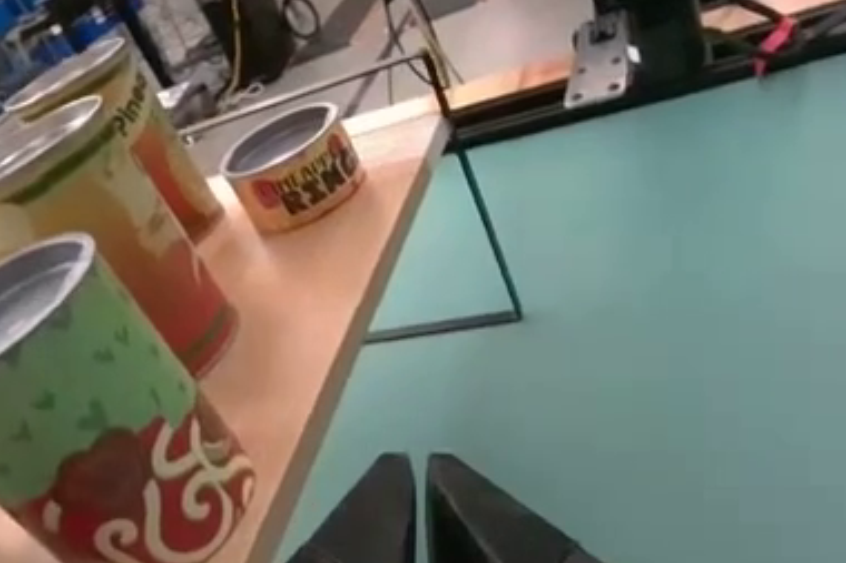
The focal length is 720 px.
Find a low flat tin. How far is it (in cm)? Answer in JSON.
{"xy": [294, 168], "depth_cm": 32.9}
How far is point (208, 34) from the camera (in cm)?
463.3
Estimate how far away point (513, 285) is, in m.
0.460
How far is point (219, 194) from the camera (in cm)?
41.8
